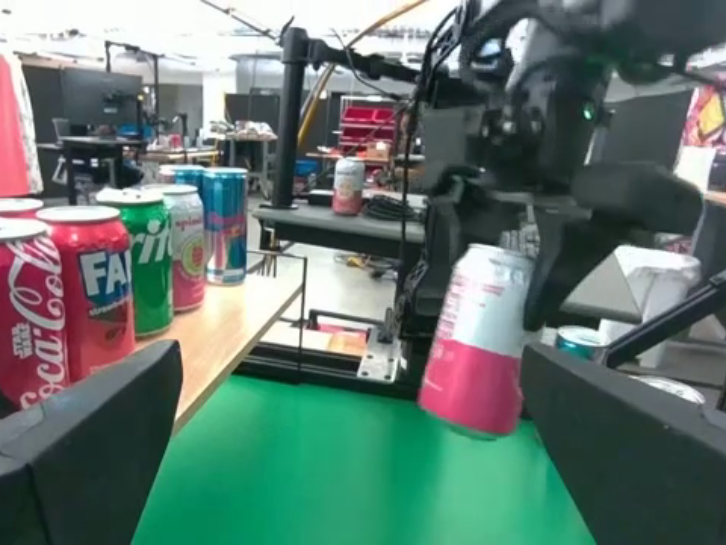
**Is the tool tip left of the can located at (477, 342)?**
Yes

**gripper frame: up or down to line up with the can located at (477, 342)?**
Down

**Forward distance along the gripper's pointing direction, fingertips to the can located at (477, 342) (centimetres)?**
18 centimetres

